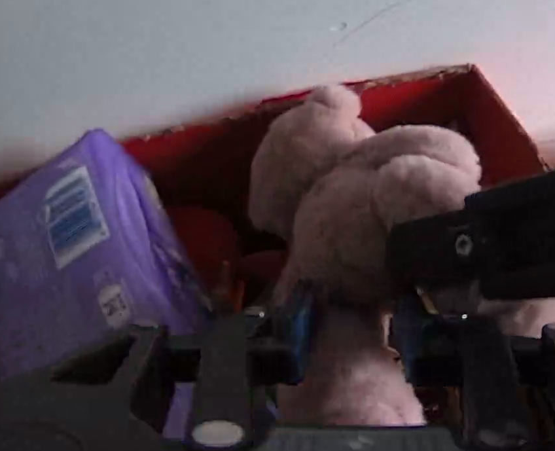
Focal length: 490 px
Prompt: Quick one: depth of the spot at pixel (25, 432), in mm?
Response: Roughly 61mm.

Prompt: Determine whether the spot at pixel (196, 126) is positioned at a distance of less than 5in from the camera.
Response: nope

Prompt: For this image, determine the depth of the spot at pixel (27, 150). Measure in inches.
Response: I'd say 12.0in.

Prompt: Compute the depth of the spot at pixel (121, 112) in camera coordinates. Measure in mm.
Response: Looks like 283mm.

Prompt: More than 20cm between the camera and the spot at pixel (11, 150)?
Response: yep

